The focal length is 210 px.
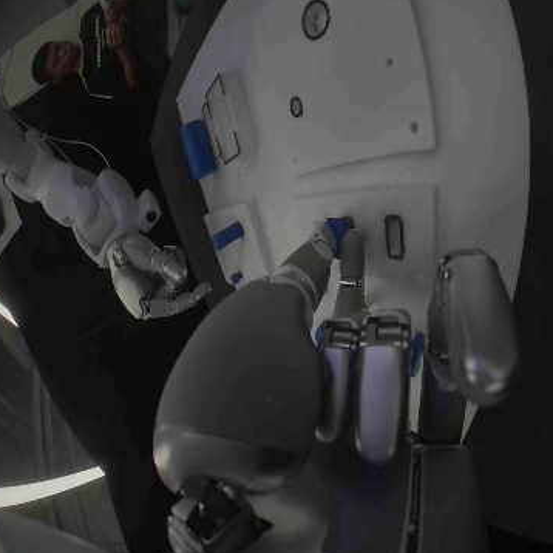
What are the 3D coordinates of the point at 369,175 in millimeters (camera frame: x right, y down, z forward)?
(60, -54, 123)

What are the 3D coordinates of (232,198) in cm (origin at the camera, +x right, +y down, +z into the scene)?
(-6.0, -8.3, 27.3)

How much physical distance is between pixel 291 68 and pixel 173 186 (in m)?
0.473

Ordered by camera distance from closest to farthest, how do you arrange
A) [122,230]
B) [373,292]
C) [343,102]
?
[343,102]
[373,292]
[122,230]

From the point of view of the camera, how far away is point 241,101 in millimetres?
178

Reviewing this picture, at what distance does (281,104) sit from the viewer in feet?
0.469

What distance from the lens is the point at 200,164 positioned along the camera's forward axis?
0.253m

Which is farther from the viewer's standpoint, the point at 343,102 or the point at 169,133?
the point at 169,133

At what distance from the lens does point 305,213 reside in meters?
0.172

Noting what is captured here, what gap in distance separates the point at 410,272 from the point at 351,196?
2.22 inches

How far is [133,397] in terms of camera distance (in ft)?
2.117

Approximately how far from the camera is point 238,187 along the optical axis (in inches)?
9.90

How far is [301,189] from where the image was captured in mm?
175

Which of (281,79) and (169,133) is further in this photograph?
(169,133)

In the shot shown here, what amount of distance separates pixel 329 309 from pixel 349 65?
0.571 ft

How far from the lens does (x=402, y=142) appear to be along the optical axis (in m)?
0.092

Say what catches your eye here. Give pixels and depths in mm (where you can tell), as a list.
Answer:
- small blue peg (337,234): 136 mm
- white board (379,61)

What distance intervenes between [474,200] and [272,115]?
16.0 cm
